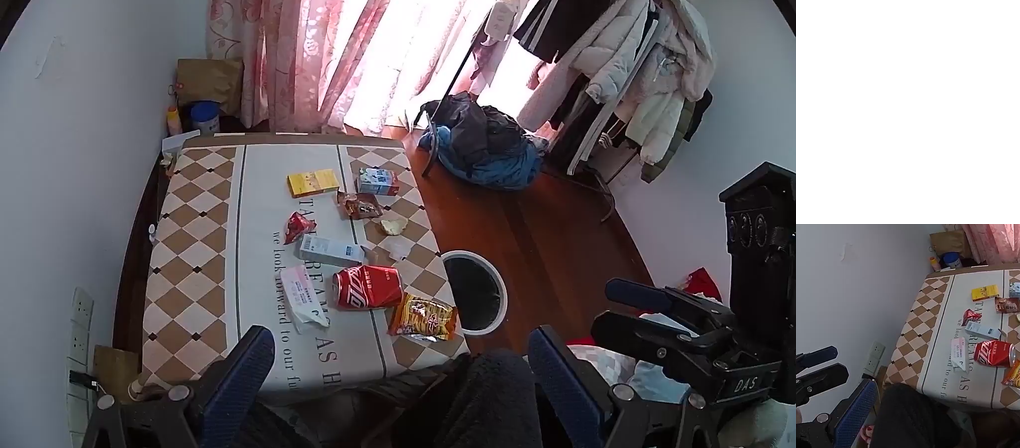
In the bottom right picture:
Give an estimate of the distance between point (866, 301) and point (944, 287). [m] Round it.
The distance is about 0.47 metres.
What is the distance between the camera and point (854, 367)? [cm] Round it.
Roughly 95 centimetres from the viewpoint.
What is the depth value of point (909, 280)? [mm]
The camera is 1224 millimetres from point (909, 280).
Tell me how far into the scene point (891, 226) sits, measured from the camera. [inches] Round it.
Estimated at 40 inches.
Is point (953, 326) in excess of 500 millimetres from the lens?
yep
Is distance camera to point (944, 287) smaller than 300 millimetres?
nope
